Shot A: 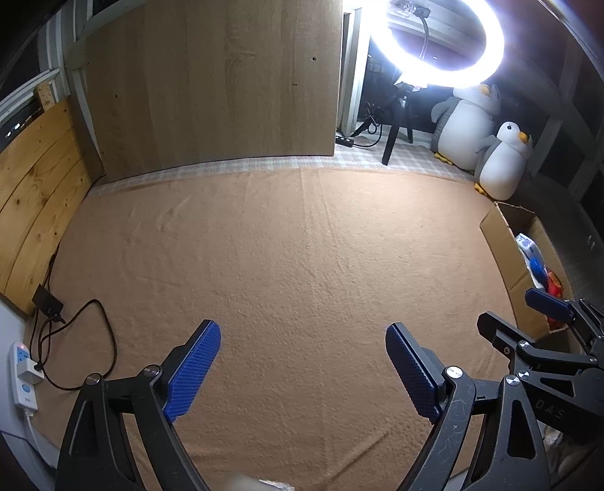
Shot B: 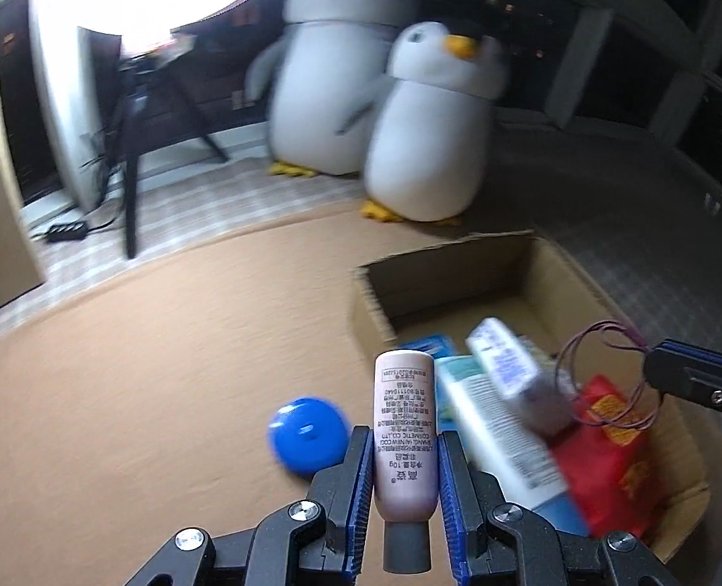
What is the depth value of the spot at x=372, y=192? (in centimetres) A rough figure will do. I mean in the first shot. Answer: Along the camera's viewing axis, the spot at x=372, y=192 is 39 cm out.
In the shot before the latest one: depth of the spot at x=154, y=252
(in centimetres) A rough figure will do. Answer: Relative to the camera, the spot at x=154, y=252 sits at a depth of 30 cm.
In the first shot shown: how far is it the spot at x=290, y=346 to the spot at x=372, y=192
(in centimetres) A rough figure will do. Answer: The spot at x=290, y=346 and the spot at x=372, y=192 sit about 29 cm from each other.
